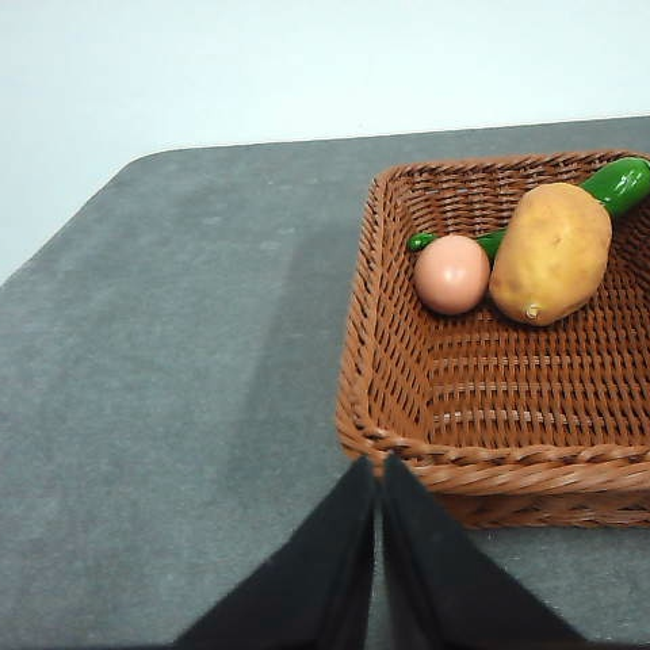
which direction does the orange-brown rounded fruit at <551, 252> need to be dragged to reach the wicker basket at <396, 406>, right or left?
left
If the robot picked up the green pepper, would it need to carry it left or right to reach the small pale pink fruit at <452, 275>?
left
Answer up or down. In the frame, which way is the green pepper from the wicker basket at <396, 406>?
up
Is the small pale pink fruit at <452, 275> less than 2 cm in width? Return a boolean.
false
Which vertical direction in the image is the orange-brown rounded fruit at <551, 252> from the wicker basket at <396, 406>? Answer up or down.
up
